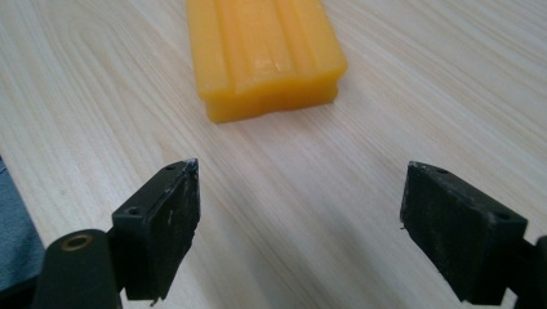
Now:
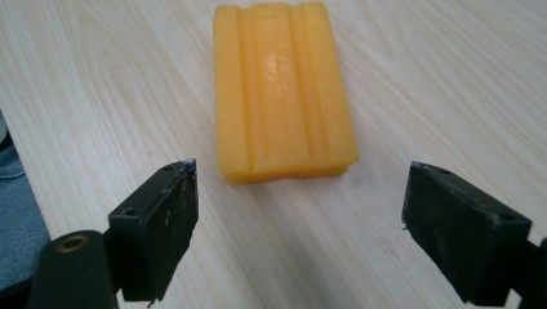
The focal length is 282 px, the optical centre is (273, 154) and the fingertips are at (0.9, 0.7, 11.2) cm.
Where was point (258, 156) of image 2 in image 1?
[239, 75]
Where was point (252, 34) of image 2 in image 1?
out of view
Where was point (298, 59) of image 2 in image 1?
out of view
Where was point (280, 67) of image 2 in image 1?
out of view
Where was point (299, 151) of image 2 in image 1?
[283, 63]
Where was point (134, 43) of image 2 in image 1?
[104, 6]
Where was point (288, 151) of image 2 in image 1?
[270, 65]
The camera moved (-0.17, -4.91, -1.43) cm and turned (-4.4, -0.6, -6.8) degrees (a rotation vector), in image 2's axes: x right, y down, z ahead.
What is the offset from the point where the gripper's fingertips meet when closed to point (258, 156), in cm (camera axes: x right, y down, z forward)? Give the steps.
Same point in image 1: (239, 75)
Lens distortion: small
Corrected for the turn = (239, 75) rotated by (4.4, 0.6, 6.8) degrees = (252, 48)
Parallax in y = 48 − 156 = -108 px
Pixels from centre = 48 − 154 = -106 px
Depth = (focal length × move down − pixels from centre × move ahead) / parallax = (282 × (-4.91) − (-106) × (-1.43)) / (-108) = (-1384.62 − 151.58) / (-108) = -1536.2 / (-108) = 14.2 cm
Right of the camera = (x − centre x) × depth / focal length = (258 − 273) × 14.2 / 282 = -0.8 cm
Down from the camera = (y − centre y) × depth / focal length = (156 − 154) × 14.2 / 282 = 0.1 cm
Offset = (right, down, depth) − fingertips = (-0.8, 0.1, 14.2) − (0.9, 0.7, 11.2) = (-1.7, -0.6, 3.0) cm
Between the fingers? no
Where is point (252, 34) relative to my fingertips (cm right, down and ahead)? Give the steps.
Same point in image 1: out of view, so can't triangulate
Estimated depth ≈ 16.5 cm
Right of the camera = (x − centre x) × depth / focal length = (252 − 273) × 16.5 / 282 = -1.2 cm
Down from the camera = (y − centre y) × depth / focal length = (34 − 154) × 16.5 / 282 = -7.0 cm
Offset = (right, down, depth) − fingertips = (-1.2, -7.0, 16.5) − (0.9, 0.7, 11.2) = (-2.1, -7.7, 5.3) cm
Between the fingers? no
